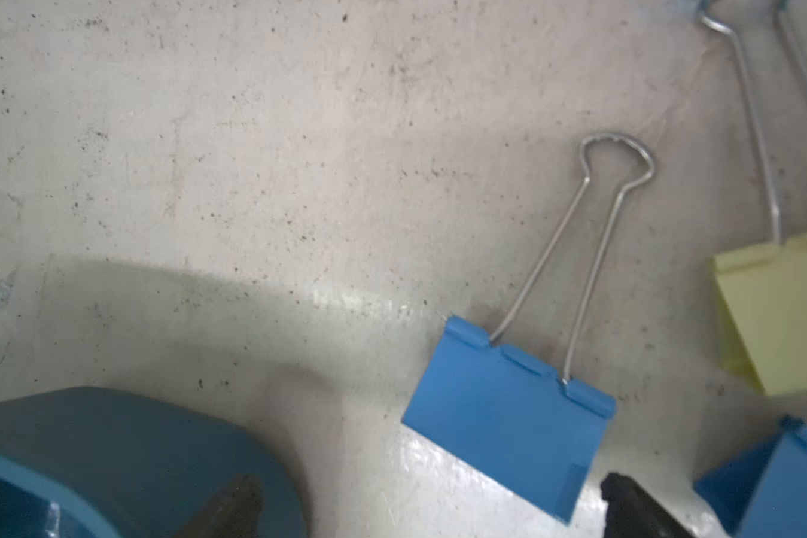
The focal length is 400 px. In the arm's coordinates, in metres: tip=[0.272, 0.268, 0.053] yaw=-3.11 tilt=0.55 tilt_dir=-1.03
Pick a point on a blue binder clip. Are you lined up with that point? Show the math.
Blue binder clip: at (518, 419)
Where the gripper would land: (451, 468)
Error right in the picture ≈ 0.018 m
Error up in the picture ≈ 0.013 m
Picture right, in the arm's axes = (cos(yaw), sin(yaw)) = (cos(-3.11), sin(-3.11)) = (-1.000, -0.032)
Picture up, in the arm's axes = (-sin(yaw), cos(yaw)) = (0.032, -1.000)
Move = error right × picture right + error up × picture up = 0.018 × (-1.000, -0.032) + 0.013 × (0.032, -1.000) = (-0.018, -0.014) m
Goal = tip + move = (0.272, 0.268) + (-0.018, -0.014) = (0.254, 0.254) m
Distance to move = √((-0.018)² + (-0.014)²) = 0.023 m
Lined up (within 0.02 m)? 0.023 ≥ 0.02, so no
